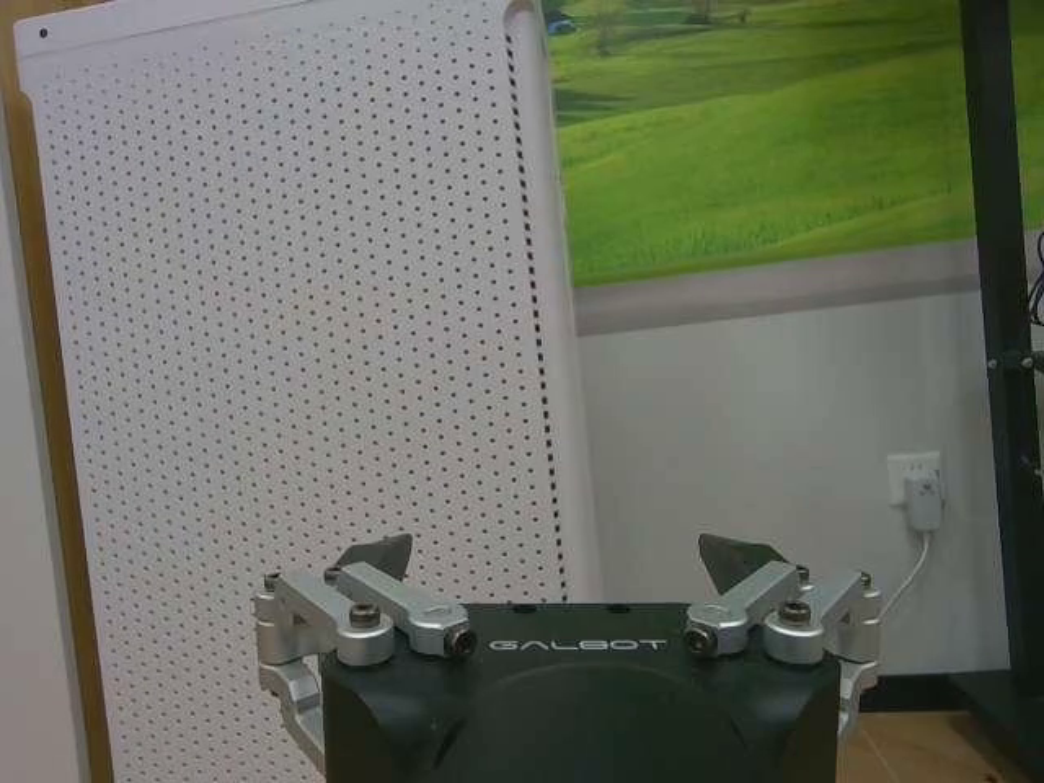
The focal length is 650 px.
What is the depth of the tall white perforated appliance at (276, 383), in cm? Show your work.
Actual size ≈ 54.5 cm
Edge pixels: (71, 407), (573, 350)
Size in the image = √((573 − 71)² + (407 − 350)²) = 505 px
Distance from the camera = focal length × actual size ÷ size in the image = 650 × 54.5 ÷ 505 = 70.1 cm
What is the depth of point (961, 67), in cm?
101.9
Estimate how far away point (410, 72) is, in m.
0.621
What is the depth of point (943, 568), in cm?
105.9
